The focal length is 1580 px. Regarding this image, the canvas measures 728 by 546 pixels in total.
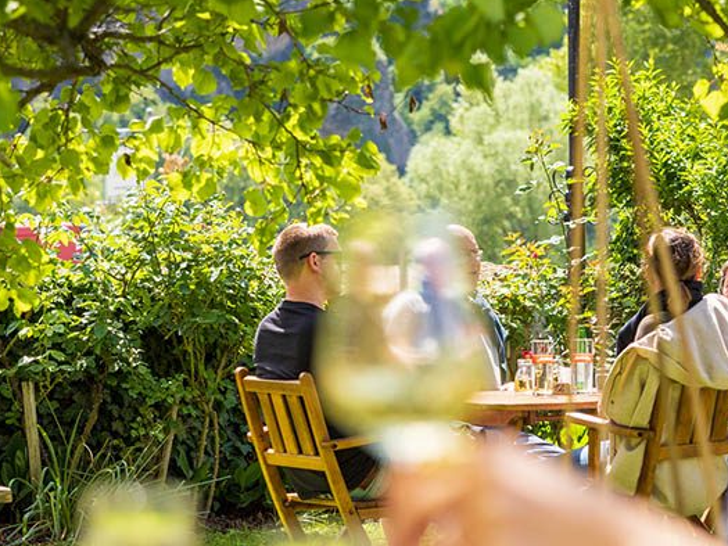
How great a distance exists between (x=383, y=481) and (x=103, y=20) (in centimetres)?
279

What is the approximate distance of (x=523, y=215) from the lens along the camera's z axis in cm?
5538

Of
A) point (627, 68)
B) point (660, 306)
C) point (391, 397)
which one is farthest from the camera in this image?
point (660, 306)

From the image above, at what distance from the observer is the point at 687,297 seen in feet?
17.8

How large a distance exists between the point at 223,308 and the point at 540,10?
660cm

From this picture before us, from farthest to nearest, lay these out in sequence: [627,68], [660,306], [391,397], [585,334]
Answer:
[585,334] → [660,306] → [627,68] → [391,397]

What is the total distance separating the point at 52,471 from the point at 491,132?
49979 mm

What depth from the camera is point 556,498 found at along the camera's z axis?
107 cm

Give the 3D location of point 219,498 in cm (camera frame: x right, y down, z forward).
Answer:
(-78, 122, 865)

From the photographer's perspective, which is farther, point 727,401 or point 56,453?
point 56,453

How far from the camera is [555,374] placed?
6.52 m

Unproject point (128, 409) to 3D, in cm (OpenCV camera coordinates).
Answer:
(-122, 71, 838)

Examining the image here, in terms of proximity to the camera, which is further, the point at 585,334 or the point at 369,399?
the point at 585,334

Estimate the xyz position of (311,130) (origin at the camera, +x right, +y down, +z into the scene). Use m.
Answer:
(-0.12, -0.33, 3.72)

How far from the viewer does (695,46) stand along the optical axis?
25.8 metres

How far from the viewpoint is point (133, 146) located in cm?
401

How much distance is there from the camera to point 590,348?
7.57m

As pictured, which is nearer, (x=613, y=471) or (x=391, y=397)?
(x=391, y=397)

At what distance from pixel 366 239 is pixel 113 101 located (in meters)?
2.61

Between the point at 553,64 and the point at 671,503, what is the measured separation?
10523 mm

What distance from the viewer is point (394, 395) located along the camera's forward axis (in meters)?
1.02

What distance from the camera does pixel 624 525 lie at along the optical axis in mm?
1101

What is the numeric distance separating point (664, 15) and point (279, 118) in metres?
1.13
